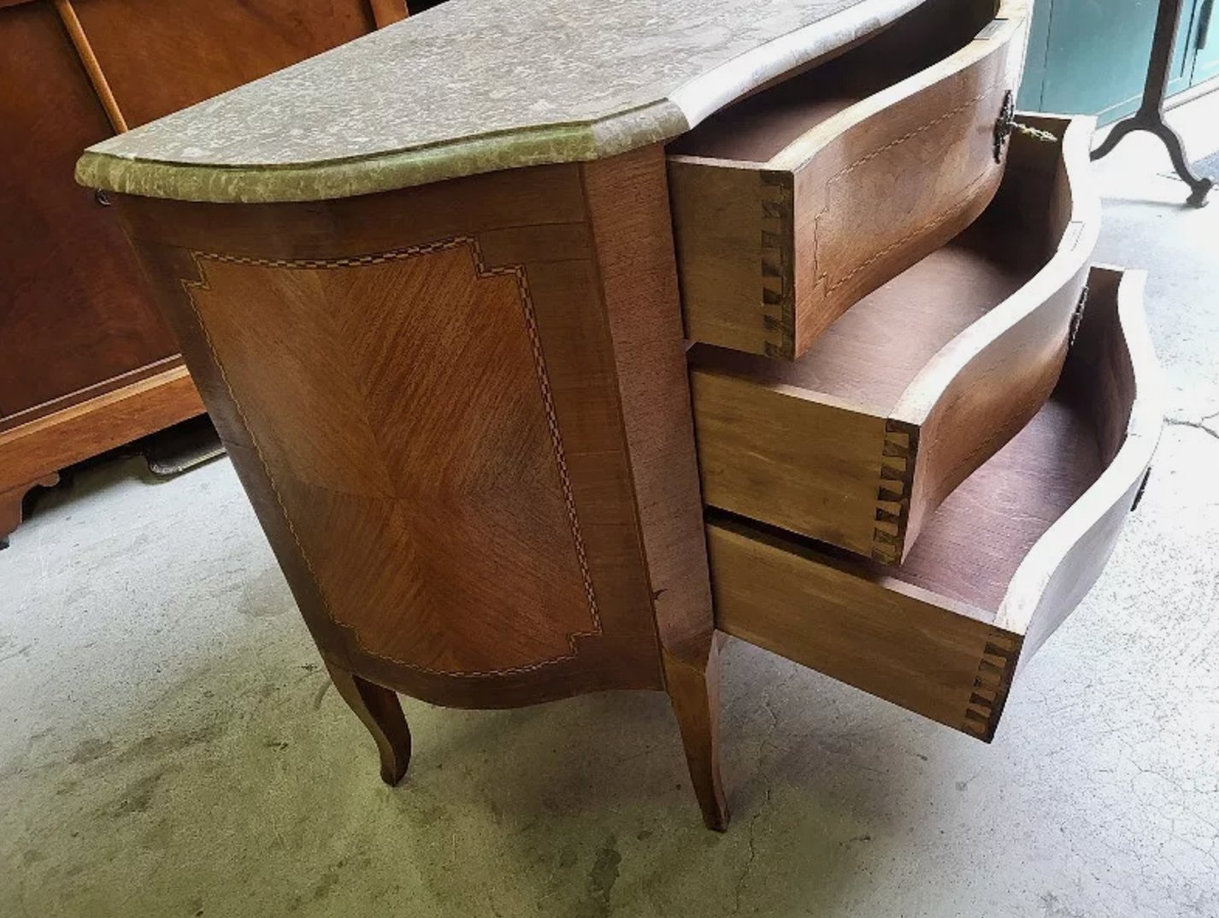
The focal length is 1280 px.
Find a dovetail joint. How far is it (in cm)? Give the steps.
Position in the image: (778, 262)
Endpoints: (775, 172), (780, 357)
Span in the image = sqrt((780 - 775)^2 + (357 - 172)^2) = 185 px
Actual span: about 17.0 cm
Depth = focal length * actual span / span in the image = 1280 * 17.0 / 185 = 117.6 cm
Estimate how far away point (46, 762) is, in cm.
200.0
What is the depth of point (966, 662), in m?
1.274
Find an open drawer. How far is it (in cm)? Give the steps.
Position in the image: (970, 546)
Endpoints: (813, 667), (1157, 397)
Span in the image = sqrt((1157 - 813)^2 + (667 - 397)^2) = 437 px
Actual span: about 47.9 cm
Depth = focal length * actual span / span in the image = 1280 * 47.9 / 437 = 140.3 cm
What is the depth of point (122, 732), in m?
2.032
